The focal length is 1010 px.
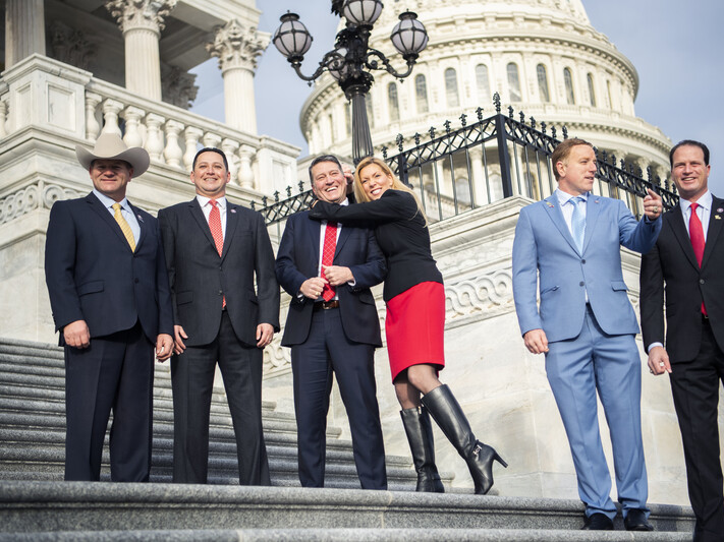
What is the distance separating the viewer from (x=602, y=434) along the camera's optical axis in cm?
893

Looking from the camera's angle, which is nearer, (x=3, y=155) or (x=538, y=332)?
(x=538, y=332)

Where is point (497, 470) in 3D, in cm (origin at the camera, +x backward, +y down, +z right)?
(-900, 178, 121)

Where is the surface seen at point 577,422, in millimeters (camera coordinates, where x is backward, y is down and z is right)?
(-5493, 826, 1176)

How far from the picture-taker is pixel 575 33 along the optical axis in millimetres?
78547

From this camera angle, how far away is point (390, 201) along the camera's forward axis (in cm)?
587

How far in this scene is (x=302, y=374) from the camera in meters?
5.65

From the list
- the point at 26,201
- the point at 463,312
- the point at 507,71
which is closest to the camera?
the point at 463,312

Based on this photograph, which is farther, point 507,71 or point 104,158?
point 507,71

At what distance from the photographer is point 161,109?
1473cm

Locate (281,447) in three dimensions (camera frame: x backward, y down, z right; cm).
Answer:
(-781, 137, -62)

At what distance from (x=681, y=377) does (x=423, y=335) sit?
141 cm

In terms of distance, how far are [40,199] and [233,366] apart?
7557 mm

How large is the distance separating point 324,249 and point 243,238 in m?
0.47

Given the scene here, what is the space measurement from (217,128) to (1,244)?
4070 millimetres

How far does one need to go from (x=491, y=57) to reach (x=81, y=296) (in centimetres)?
7296

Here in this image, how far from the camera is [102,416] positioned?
5.14 m

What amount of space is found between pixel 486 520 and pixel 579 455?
2.33 feet

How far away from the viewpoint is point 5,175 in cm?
1289

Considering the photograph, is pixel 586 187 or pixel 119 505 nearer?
pixel 119 505

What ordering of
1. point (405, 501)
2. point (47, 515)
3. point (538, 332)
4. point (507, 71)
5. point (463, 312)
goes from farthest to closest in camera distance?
1. point (507, 71)
2. point (463, 312)
3. point (538, 332)
4. point (405, 501)
5. point (47, 515)

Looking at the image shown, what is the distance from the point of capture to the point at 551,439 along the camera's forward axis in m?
8.75

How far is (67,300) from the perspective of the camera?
17.0 ft
